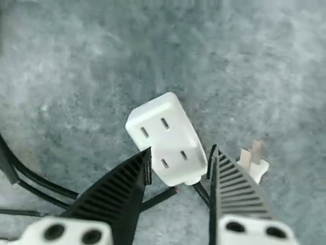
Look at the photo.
Operator: How far away does the white outlet socket near (x=163, y=134) sit from the point where this was shot in centimeters? Round it.
Robot: 12
Operator: How far away does the surface at (x=301, y=165) sit from the point where this was shot in centimeters? Round it.
Robot: 14
Operator: How far away does the loose two-prong plug near (x=253, y=160) sit from the point where this was shot in centimeters? Round it.
Robot: 14
Operator: How far away does the surface at (x=202, y=132) sit from the point where this was shot in centimeters? Round it.
Robot: 14
Operator: How far away does the surface at (x=148, y=189) sit from the point where this was shot in centimeters? Round it.
Robot: 16
Operator: How far away does the surface at (x=55, y=193) sit from the point where this was shot in centimeters? Round it.
Robot: 16
Operator: Estimate the camera's range to the surface at (x=104, y=113). Give it in centimeters. Round it.
Robot: 14
Operator: Taking 6 cm as the threshold, is the surface at (x=314, y=42) beyond it from the camera?
Robot: yes
